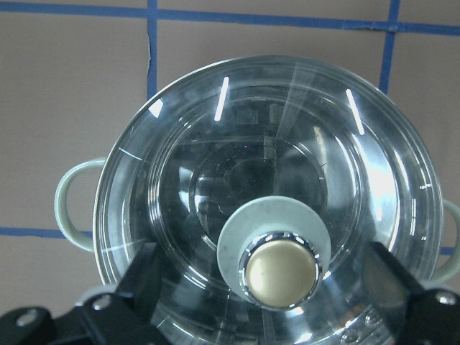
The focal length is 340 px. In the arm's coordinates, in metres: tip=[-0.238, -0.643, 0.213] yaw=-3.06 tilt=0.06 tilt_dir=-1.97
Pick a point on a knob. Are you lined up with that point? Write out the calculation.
Knob: pixel (279, 269)
Going straight down, the gripper lands at: (257, 237)
Offset right in the picture ≈ 0.011 m
Offset up in the picture ≈ -0.016 m
Picture right, in the arm's axes = (cos(yaw), sin(yaw)) = (cos(-3.06), sin(-3.06)) = (-0.997, -0.082)
Picture up, in the arm's axes = (-sin(yaw), cos(yaw)) = (0.082, -0.997)
Move = offset right × picture right + offset up × picture up = 0.011 × (-0.997, -0.082) + (-0.016) × (0.082, -0.997) = (-0.012, 0.015) m
Target = tip + move = (-0.238, -0.643) + (-0.012, 0.015) = (-0.250, -0.628) m
Length of the move = √((-0.012)² + 0.015²) = 0.019 m
Lined up (within 0.02 m)? 0.019 < 0.02, so yes
